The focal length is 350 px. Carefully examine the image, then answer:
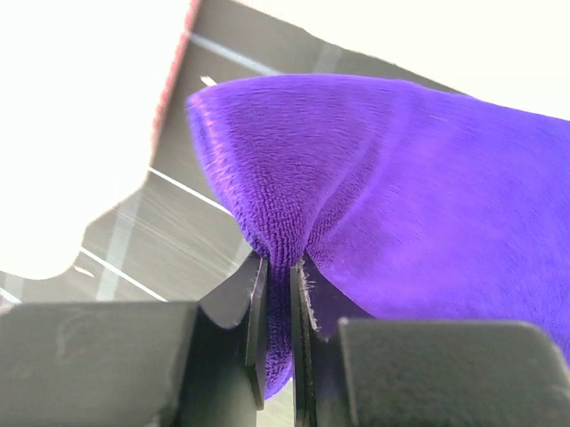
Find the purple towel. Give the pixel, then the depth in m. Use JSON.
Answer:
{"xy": [400, 178], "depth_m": 0.165}

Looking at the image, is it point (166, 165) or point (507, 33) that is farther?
point (166, 165)

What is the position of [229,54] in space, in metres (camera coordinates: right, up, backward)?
(-0.040, 0.111, -0.242)

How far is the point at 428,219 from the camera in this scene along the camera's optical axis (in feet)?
0.560

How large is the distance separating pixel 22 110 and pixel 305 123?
0.826 feet

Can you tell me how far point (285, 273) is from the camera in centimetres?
12.5

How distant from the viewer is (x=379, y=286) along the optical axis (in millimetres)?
170

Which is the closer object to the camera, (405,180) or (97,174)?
(405,180)

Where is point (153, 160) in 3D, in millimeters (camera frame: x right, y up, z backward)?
(-106, 42, -278)

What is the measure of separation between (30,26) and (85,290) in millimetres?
225

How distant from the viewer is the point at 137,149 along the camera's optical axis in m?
0.255

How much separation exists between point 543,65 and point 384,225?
129 millimetres

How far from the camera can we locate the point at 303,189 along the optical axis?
138 millimetres

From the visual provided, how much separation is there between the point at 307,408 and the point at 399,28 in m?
0.210

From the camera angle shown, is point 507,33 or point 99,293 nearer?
point 507,33

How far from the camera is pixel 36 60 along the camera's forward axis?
0.849ft

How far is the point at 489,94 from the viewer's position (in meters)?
0.201

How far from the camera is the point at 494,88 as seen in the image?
199 millimetres
